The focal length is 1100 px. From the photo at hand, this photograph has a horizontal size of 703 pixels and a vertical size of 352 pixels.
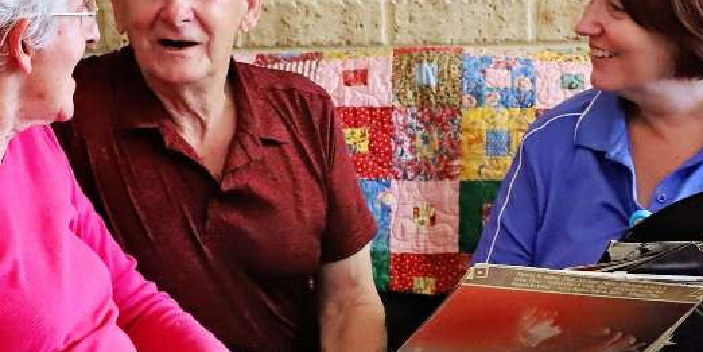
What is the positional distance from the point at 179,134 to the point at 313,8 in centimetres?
78

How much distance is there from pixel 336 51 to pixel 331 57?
0.17 ft

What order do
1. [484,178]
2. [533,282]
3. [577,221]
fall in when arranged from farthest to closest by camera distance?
[484,178] > [577,221] > [533,282]

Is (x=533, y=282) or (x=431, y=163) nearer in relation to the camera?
(x=533, y=282)

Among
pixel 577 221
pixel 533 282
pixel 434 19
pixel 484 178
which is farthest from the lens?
pixel 434 19

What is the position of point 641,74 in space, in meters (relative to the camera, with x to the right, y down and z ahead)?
(0.42, -0.15, 1.59)

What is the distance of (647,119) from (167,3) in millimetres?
766

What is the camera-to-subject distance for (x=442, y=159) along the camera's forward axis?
82.3 inches

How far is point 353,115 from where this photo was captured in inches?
83.8

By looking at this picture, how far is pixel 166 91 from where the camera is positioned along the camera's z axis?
1818 millimetres

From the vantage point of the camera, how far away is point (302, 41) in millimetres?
2532

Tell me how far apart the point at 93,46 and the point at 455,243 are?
39.8 inches

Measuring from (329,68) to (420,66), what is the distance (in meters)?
0.18

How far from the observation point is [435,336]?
1252 mm

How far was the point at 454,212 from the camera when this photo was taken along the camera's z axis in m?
2.09

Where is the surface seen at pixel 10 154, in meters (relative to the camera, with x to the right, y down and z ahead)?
(-0.41, -0.02, 1.38)

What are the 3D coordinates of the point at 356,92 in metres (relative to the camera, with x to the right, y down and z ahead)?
(0.01, -0.16, 2.14)

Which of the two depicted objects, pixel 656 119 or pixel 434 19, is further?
pixel 434 19

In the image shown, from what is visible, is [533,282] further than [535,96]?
No

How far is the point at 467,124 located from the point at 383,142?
0.54 feet

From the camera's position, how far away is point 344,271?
188 cm

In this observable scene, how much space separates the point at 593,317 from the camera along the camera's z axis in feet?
4.06

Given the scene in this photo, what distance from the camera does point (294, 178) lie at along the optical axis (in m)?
1.84
